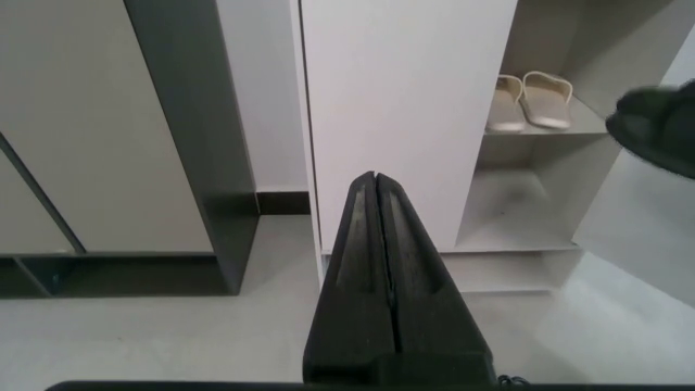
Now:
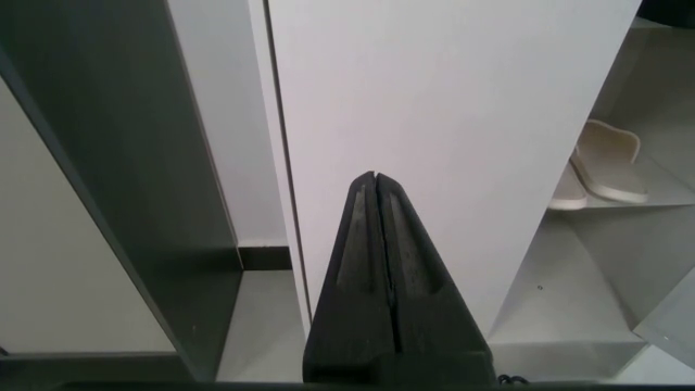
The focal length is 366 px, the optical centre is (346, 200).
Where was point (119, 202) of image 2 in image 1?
[184, 120]
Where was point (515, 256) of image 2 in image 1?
[470, 163]
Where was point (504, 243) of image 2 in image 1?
[461, 151]
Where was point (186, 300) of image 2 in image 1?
[221, 215]
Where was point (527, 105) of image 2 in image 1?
[467, 39]
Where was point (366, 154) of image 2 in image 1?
[361, 75]
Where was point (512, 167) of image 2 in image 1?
[461, 87]
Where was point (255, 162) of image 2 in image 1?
[274, 114]
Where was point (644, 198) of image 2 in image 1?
[567, 124]
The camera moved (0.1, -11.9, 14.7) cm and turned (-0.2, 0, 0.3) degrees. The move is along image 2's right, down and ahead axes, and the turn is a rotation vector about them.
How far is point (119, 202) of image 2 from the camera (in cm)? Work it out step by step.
Match in image 1: (184, 120)
Lens distortion: small
With the camera's turn undone = (184, 120) rotated by (0.2, 0, -0.3) degrees = (183, 120)
Shift in y = 120 - 202 = -82 px
Pixels from centre = 120 - 200 = -80 px
Depth = (focal length * move down - pixels from centre * move ahead) / shift = (366 * (-11.9) - (-80) * 14.7) / (-82) = (-4355.4 - (-1176)) / (-82) = -3179.4 / (-82) = 38.8 cm
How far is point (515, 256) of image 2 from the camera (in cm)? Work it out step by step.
Match in image 1: (470, 163)
Lens distortion: small
With the camera's turn undone = (470, 163) rotated by (0.2, 0, -0.3) degrees = (470, 161)
Shift in y = 161 - 256 = -95 px
Pixels from centre = 161 - 200 = -39 px
Depth = (focal length * move down - pixels from centre * move ahead) / shift = (366 * (-11.9) - (-39) * 14.7) / (-95) = (-4355.4 - (-573.3)) / (-95) = -3782.1 / (-95) = 39.8 cm
